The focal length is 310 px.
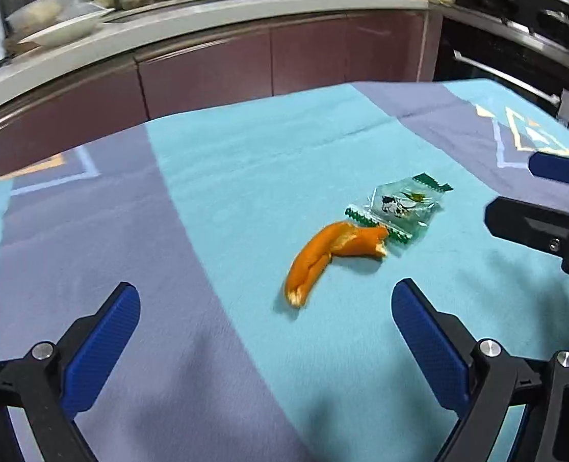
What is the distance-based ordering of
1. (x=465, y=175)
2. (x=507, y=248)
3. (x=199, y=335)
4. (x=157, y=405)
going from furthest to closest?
(x=465, y=175) → (x=507, y=248) → (x=199, y=335) → (x=157, y=405)

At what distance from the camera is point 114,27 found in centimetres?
47.3

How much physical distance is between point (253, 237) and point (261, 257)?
0.059 feet

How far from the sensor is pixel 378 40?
1.004 metres

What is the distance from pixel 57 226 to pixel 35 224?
0.098 feet

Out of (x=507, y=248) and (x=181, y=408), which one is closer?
(x=181, y=408)

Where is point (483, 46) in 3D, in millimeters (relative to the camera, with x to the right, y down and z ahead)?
(969, -836, 1072)

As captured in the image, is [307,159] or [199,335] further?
[307,159]

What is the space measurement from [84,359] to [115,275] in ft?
0.459

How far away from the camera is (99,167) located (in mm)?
269

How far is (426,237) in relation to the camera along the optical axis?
215 millimetres

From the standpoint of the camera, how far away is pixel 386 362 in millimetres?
157

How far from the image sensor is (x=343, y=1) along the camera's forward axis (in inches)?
30.11

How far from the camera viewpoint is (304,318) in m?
0.178

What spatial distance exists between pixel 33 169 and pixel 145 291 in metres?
0.238

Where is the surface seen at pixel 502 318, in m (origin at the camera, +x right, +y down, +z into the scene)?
(0.145, 0.062, 0.166)

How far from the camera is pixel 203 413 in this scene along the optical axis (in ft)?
0.457

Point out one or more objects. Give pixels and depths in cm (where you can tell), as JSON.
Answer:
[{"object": "orange peel", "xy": [325, 255], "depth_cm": 19.8}, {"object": "cloth-covered table", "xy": [210, 182], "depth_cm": 25.5}, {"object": "clear candy wrapper", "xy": [401, 205]}]
